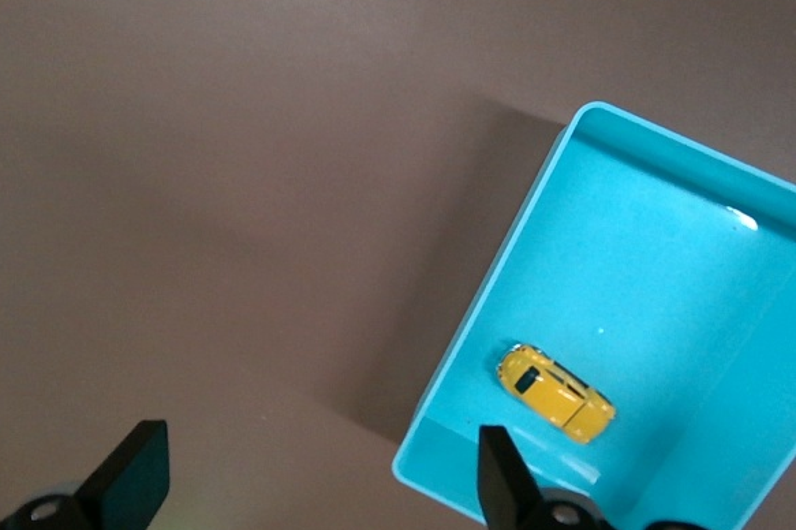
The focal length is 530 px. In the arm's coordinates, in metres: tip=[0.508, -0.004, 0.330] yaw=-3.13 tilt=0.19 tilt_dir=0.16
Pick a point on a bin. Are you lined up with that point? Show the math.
Bin: at (494, 310)
Spot straight below the gripper: (416, 256)
Offset right in the picture: about 0.072 m
Offset up in the picture: about -0.050 m
Picture right, in the arm's axes = (cos(yaw), sin(yaw)) = (cos(-3.13), sin(-3.13)) = (-1.000, -0.012)
Picture up, in the arm's axes = (-sin(yaw), cos(yaw)) = (0.012, -1.000)
Move = offset right * picture right + offset up * picture up = 0.072 * (-1.000, -0.012) + (-0.050) * (0.012, -1.000) = (-0.073, 0.049) m
Goal = tip + move = (0.508, -0.004) + (-0.073, 0.049) = (0.435, 0.045) m
Distance to move = sqrt((-0.073)^2 + 0.049^2) = 0.088 m
Lined up (within 0.02 m)? 0.088 >= 0.02, so no
